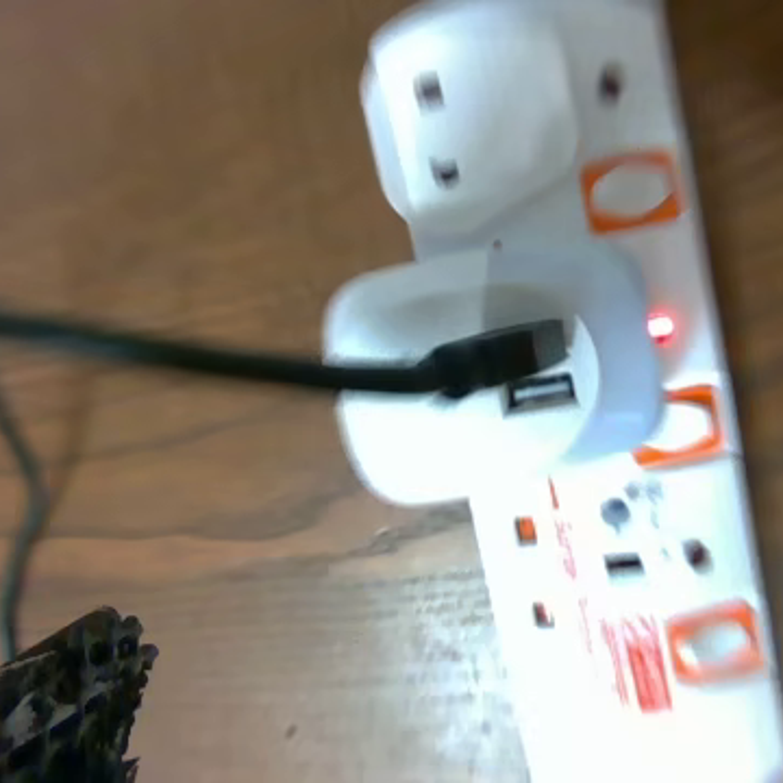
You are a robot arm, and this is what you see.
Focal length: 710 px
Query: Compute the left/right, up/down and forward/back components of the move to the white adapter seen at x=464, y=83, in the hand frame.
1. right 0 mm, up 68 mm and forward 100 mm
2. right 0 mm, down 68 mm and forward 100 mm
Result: 1.
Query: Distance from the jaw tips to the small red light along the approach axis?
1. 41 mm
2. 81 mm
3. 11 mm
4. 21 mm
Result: 2.
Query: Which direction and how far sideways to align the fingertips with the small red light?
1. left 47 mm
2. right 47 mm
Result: 2.
